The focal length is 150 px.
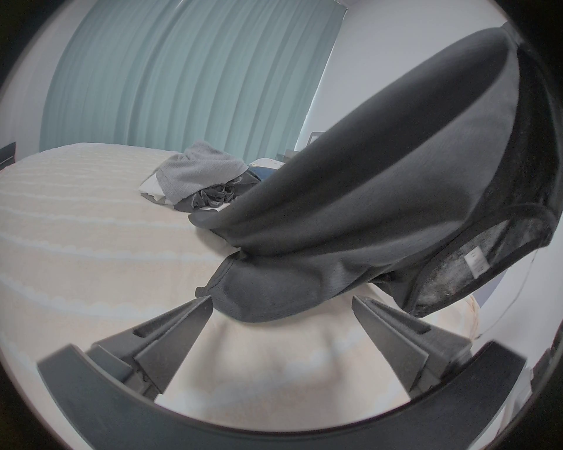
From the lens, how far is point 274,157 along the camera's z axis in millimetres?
1606

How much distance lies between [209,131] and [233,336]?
157.2 cm

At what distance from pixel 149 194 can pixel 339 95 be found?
1426 millimetres

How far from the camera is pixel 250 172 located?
397 mm

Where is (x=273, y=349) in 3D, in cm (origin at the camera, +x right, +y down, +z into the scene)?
(-0.6, 11.1, 11.1)

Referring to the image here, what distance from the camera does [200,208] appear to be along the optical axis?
29.3cm

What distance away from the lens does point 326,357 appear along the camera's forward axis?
11.2 cm

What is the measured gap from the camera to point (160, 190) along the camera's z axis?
0.237 m

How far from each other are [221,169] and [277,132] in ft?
4.691

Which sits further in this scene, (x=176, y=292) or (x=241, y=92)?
(x=241, y=92)

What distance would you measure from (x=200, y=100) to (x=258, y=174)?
4.264ft

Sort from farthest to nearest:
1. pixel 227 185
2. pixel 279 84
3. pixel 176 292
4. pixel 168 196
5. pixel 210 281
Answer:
pixel 279 84 → pixel 227 185 → pixel 168 196 → pixel 210 281 → pixel 176 292

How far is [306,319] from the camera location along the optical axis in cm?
15.0

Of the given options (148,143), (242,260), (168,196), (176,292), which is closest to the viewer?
(176,292)

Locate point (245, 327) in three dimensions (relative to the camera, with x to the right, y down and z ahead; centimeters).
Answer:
(-3.3, 9.7, 12.5)

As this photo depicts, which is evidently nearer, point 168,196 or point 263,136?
point 168,196

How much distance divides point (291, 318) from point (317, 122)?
151.8cm

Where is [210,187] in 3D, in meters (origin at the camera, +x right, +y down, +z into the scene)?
(-0.159, -0.085, 0.324)

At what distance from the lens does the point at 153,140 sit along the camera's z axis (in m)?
1.038

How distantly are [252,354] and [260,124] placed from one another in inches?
65.63

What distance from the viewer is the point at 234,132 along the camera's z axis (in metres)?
1.277

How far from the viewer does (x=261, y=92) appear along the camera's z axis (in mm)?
1159

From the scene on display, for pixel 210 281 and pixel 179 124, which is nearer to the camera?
pixel 210 281
